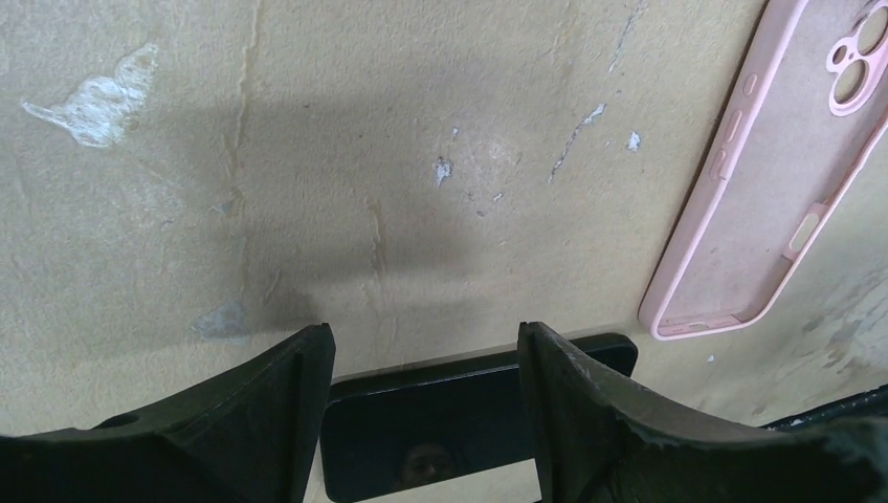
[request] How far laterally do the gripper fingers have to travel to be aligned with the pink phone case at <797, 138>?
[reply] Right: 15.2 cm
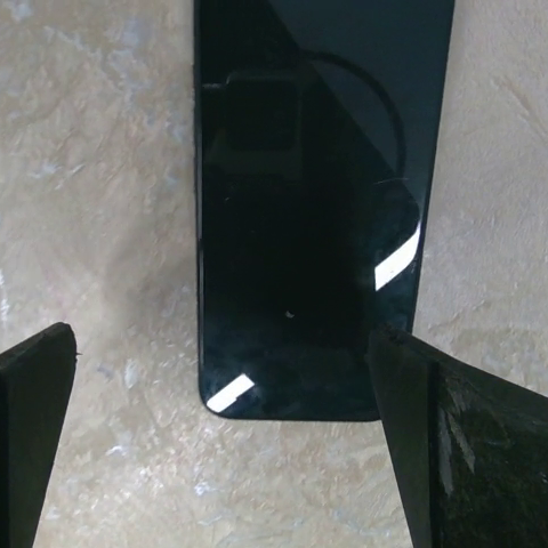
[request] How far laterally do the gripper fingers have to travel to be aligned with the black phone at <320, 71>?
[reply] Right: 2.9 cm
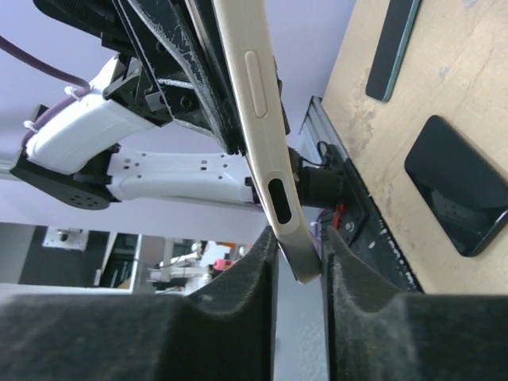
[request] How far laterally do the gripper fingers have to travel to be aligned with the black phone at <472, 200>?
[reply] Right: 14.5 cm
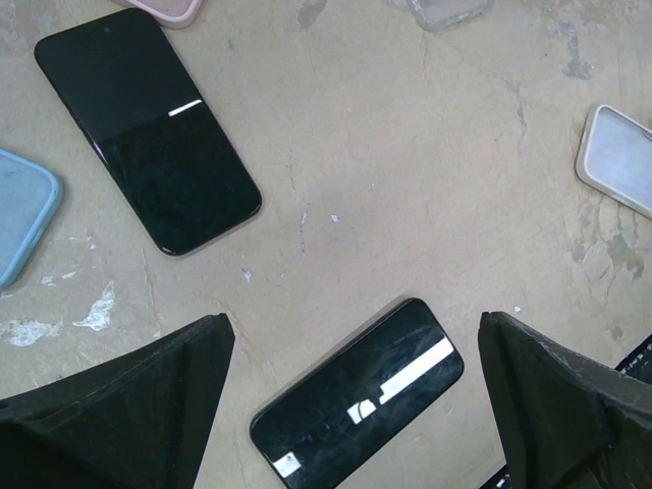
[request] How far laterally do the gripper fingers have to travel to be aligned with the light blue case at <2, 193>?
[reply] Left: 20.1 cm
